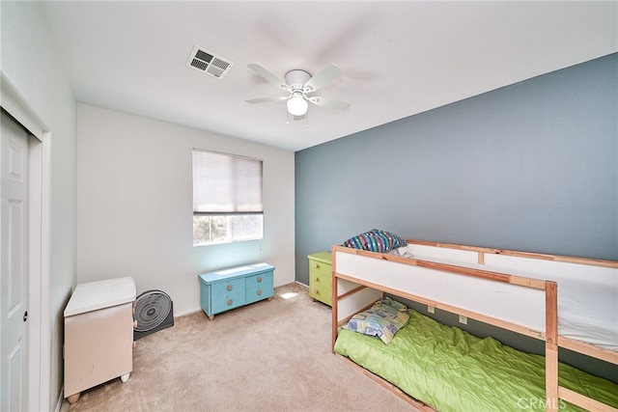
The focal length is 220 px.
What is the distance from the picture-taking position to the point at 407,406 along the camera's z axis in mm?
1621

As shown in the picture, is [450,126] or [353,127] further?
[353,127]

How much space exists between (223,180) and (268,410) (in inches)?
108

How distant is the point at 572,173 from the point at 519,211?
44 centimetres

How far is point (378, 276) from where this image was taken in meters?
1.93

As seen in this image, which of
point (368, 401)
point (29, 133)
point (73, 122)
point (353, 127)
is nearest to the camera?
point (29, 133)

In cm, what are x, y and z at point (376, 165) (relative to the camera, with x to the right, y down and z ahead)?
(94, -57, 310)

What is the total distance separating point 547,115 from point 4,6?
335 cm

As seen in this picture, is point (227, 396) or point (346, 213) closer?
point (227, 396)

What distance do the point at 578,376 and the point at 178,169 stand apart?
431 centimetres

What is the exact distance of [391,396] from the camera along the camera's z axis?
171 cm

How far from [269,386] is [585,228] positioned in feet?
9.13

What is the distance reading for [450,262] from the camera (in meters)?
2.18

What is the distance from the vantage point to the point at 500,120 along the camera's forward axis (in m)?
2.09

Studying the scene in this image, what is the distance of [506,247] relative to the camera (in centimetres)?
207

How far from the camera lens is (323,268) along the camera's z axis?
327cm

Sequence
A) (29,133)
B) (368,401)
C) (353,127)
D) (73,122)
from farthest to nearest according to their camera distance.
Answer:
(353,127)
(73,122)
(368,401)
(29,133)

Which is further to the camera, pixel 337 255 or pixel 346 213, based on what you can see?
pixel 346 213

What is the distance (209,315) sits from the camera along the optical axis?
112 inches

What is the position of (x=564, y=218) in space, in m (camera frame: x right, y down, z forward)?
(2.07, 0.10, 1.80)

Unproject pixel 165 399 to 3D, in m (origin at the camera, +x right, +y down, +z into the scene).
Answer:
(-1.08, 1.47, 1.68)

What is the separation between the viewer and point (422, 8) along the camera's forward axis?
1247 mm

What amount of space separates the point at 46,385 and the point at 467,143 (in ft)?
12.4
